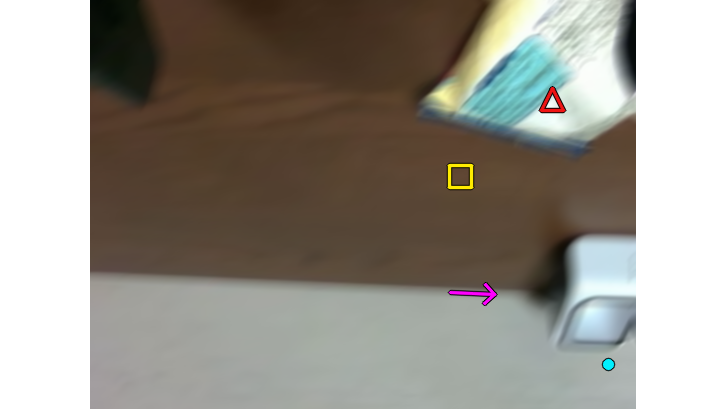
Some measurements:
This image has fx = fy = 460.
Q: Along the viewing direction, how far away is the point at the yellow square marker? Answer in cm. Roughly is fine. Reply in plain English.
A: Relative to the camera, the point at the yellow square marker sits at a depth of 40 centimetres.
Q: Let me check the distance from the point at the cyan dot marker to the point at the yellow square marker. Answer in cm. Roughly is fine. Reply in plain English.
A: The distance from the point at the cyan dot marker to the point at the yellow square marker is 34 centimetres.
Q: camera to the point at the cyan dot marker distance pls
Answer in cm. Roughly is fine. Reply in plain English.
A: The point at the cyan dot marker appears at a camera distance of 53 centimetres.
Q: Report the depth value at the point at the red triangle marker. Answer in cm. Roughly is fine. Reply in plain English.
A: The camera is separated from the point at the red triangle marker by 25 centimetres.
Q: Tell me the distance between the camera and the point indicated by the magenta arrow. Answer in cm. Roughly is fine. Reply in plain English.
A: The estimated depth of the point indicated by the magenta arrow from the camera is 59 centimetres.
